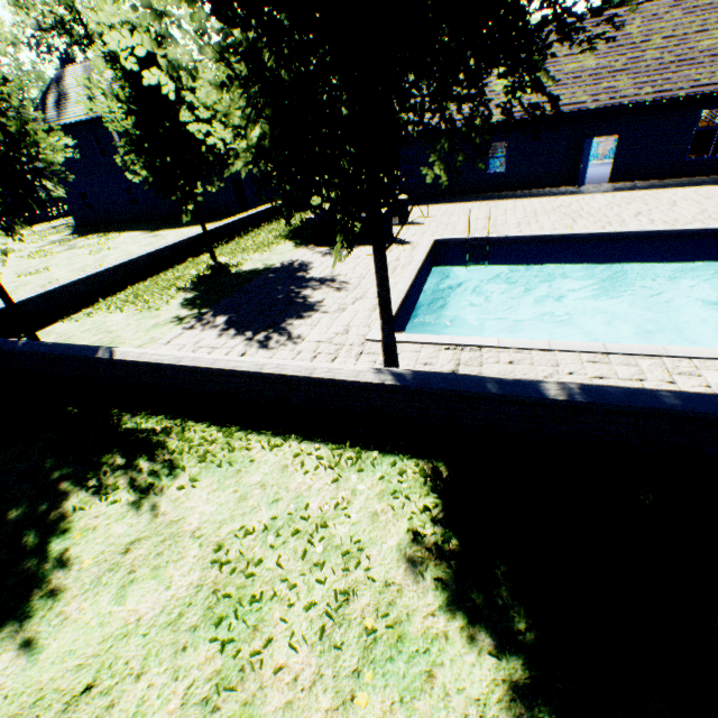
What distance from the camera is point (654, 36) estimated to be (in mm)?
17578

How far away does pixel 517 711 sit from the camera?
98.0 inches

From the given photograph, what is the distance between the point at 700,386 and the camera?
5.03 meters

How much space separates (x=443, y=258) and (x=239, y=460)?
11.3 metres

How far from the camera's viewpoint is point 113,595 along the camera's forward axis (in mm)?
3502

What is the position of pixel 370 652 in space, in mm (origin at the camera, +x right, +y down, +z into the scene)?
(94, 2349, 2875)

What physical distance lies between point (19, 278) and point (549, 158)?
26.2 meters

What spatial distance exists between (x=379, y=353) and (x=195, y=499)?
385 cm

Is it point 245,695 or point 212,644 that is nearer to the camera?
point 245,695

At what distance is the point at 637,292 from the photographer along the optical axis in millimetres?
12234

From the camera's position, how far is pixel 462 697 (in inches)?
102

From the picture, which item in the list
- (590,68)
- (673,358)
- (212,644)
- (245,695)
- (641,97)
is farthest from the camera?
(590,68)

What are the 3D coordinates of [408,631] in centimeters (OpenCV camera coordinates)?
(41, 225, 297)

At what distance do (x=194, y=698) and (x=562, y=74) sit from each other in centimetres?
2602

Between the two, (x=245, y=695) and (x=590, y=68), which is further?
(x=590, y=68)

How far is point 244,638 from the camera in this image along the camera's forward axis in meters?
3.06

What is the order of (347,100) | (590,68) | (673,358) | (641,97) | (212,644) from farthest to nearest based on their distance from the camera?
(590,68) > (641,97) > (673,358) > (347,100) > (212,644)

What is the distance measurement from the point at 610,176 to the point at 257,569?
23.6m

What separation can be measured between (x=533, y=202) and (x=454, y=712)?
19.2 metres

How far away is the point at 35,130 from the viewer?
25.5ft

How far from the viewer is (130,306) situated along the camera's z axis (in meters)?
10.8

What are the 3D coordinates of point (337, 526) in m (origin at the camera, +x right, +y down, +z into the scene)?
(-0.23, 1.80, 3.85)

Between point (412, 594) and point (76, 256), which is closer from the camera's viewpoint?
point (412, 594)
